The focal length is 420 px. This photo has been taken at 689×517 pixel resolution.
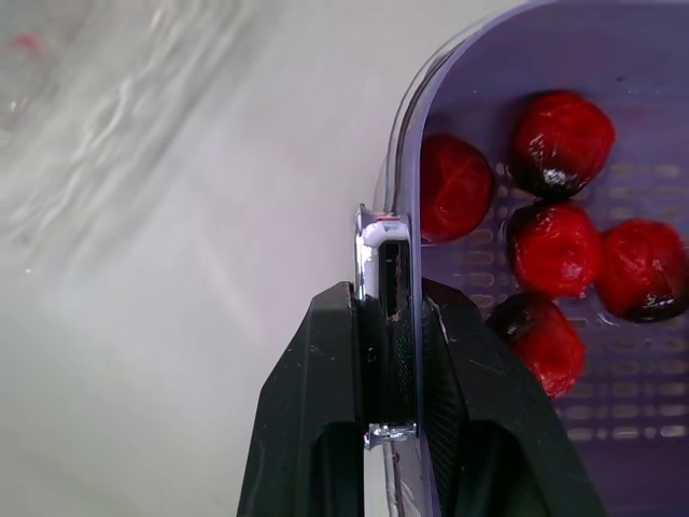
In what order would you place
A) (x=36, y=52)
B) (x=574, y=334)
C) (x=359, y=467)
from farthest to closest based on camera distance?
1. (x=36, y=52)
2. (x=574, y=334)
3. (x=359, y=467)

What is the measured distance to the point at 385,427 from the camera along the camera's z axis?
7.7cm

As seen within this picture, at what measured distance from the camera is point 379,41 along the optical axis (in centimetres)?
16.8

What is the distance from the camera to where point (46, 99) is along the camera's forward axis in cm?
16.3

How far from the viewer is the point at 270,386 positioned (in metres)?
0.065

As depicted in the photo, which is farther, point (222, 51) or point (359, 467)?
point (222, 51)

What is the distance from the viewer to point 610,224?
147 mm

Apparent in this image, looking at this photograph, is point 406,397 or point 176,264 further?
point 176,264

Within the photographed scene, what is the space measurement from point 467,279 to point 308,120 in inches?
3.45

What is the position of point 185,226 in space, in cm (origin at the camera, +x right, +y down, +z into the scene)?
(-6.3, -1.3, 16.6)

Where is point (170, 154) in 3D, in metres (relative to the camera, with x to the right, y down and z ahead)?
(-0.069, -0.042, 0.167)

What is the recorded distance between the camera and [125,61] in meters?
0.164

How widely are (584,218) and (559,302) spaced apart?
0.033 meters

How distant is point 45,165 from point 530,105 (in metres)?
0.177

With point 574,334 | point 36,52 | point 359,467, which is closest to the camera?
point 359,467

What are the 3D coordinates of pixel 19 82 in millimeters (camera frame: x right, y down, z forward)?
(-126, -69, 164)

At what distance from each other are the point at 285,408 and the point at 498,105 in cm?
10.9

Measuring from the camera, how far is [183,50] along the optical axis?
0.548 ft

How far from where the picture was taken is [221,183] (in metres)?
0.167

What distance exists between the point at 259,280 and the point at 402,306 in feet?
0.318

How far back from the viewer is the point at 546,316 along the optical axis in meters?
0.124

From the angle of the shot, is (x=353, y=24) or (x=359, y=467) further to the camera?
(x=353, y=24)

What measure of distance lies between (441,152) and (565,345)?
0.219ft
